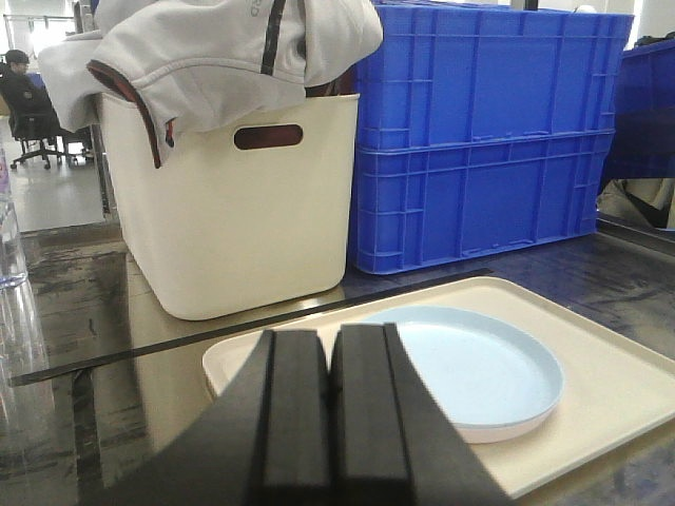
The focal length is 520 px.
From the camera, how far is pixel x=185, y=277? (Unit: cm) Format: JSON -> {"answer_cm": 52.7}
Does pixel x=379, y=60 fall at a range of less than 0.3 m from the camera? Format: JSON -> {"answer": false}
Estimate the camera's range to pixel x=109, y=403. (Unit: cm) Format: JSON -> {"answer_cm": 42.8}
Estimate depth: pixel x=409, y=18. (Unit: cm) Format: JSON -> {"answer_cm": 56.8}
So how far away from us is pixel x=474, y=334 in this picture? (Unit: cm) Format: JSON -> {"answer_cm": 51.5}
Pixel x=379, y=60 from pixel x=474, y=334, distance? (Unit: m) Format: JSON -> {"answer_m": 0.310}
